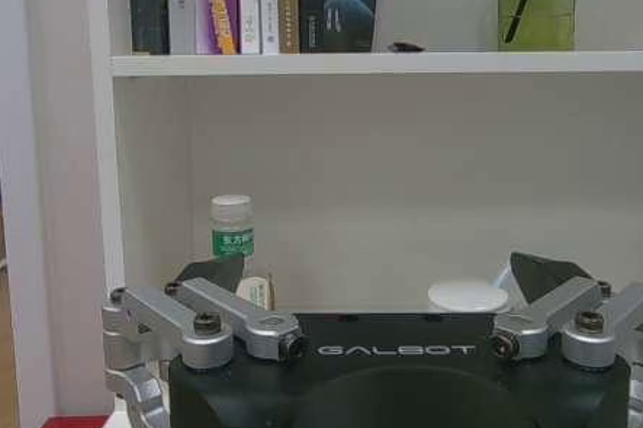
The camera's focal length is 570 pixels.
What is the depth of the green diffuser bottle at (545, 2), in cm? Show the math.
Physical size: about 8.6 cm
Opposite edges: (498, 2), (574, 2)
Size in pixels = 574 - 498 = 76 px
Depth = focal length * physical size / size in pixels = 570 * 8.6 / 76 = 64.5 cm
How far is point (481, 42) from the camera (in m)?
0.755
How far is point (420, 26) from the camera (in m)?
0.750
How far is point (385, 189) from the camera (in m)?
0.777
